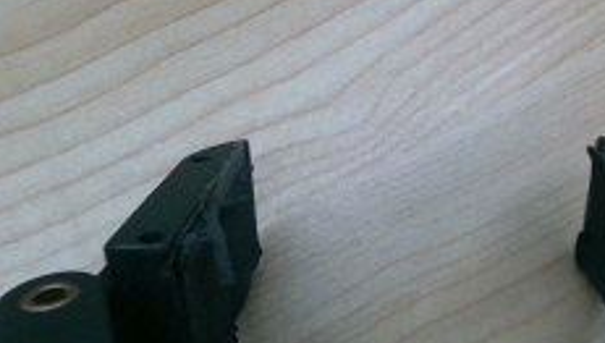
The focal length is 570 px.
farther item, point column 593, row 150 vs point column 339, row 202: point column 339, row 202
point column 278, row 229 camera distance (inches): 4.3
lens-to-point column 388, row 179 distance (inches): 4.4
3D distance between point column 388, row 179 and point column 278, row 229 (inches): 0.9
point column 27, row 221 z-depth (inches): 4.6
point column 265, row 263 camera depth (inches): 4.2
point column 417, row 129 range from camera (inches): 4.6
